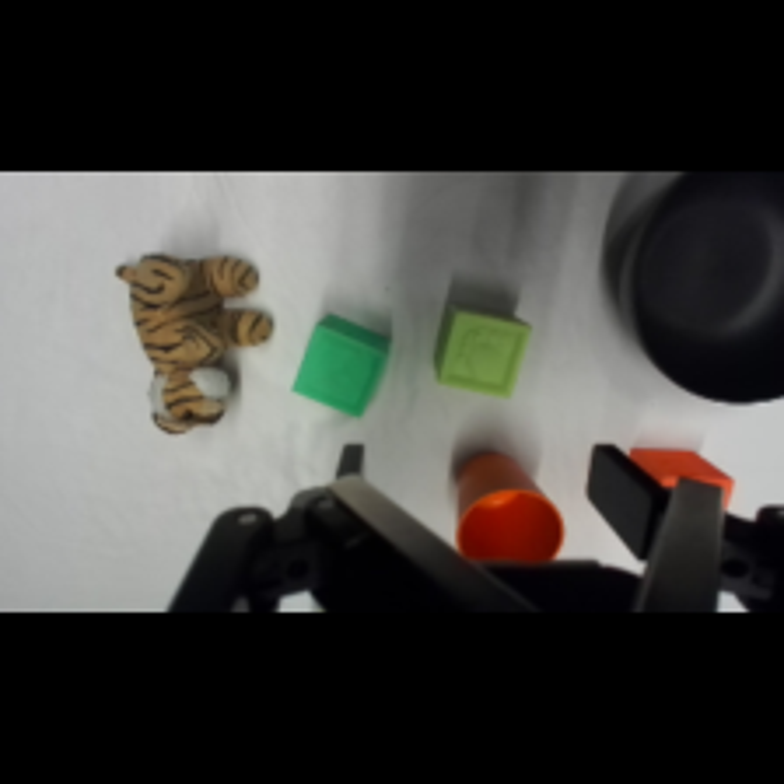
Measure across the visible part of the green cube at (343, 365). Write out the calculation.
Real size ≈ 5.7 cm
Edges: (305, 350), (380, 380)
Size in the image = √((380 - 305)² + (380 - 350)²) = 81 px
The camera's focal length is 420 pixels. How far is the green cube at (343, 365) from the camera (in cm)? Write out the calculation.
Depth = focal length × real size / size in the image = 420 × 5.7 / 81 = 29.6 cm
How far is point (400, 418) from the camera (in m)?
0.368
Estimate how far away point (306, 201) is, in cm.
31.9
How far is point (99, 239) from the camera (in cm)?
33.1
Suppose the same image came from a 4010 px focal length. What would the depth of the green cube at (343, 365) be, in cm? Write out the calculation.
Depth = focal length × real size / size in the image = 4010 × 5.7 / 81 = 282.2 cm
